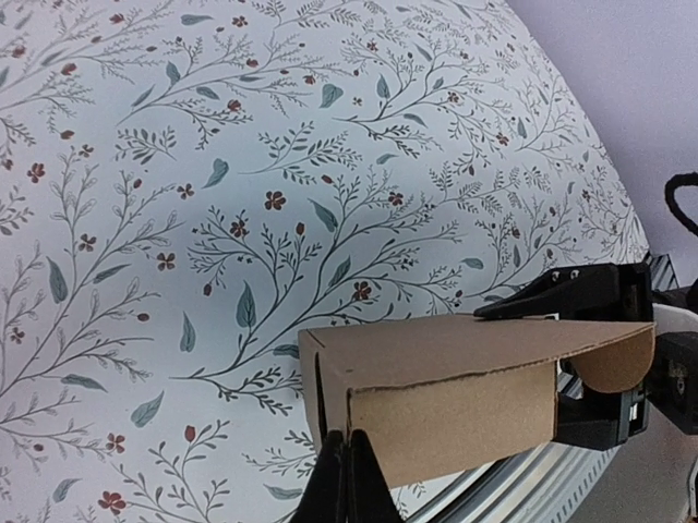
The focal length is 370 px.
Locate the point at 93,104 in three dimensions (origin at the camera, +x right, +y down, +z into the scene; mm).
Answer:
(-211, -127, 243)

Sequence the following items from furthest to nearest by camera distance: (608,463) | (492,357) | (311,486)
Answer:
(608,463)
(492,357)
(311,486)

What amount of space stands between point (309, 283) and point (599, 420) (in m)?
0.212

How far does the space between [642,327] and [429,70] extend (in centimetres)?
36.6

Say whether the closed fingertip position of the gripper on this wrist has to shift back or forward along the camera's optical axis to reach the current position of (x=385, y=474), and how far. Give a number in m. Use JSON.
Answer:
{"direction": "forward", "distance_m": 0.034}

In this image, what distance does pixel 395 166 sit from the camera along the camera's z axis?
1.071ft

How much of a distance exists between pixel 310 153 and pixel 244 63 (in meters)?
0.110

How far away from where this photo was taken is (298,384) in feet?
0.822

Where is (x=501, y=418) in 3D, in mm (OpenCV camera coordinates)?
(66, 69, 137)

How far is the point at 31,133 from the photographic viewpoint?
0.218 m

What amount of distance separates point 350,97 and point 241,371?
25.7 cm

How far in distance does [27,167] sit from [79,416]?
0.635 ft

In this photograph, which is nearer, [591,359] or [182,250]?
[591,359]

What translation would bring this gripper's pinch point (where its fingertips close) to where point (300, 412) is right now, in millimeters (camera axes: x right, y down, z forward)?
(-32, 58, 153)

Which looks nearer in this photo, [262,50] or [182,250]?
[182,250]

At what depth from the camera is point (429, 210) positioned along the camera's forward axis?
32.7cm

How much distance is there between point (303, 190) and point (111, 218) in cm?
15.0

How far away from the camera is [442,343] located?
13.5cm

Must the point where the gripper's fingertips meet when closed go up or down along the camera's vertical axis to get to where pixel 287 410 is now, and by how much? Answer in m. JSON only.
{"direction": "down", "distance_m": 0.055}

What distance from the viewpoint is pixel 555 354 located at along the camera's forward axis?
90 mm

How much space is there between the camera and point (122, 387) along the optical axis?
20.8 cm

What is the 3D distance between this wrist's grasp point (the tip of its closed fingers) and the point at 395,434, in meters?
0.043

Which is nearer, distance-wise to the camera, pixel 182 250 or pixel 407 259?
pixel 182 250

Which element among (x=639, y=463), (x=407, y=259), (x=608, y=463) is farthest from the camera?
(x=639, y=463)

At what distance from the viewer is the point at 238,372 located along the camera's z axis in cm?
23.9

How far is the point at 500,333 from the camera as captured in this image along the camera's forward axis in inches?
5.46

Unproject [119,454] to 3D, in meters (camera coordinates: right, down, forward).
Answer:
(-0.153, 0.134, 0.194)
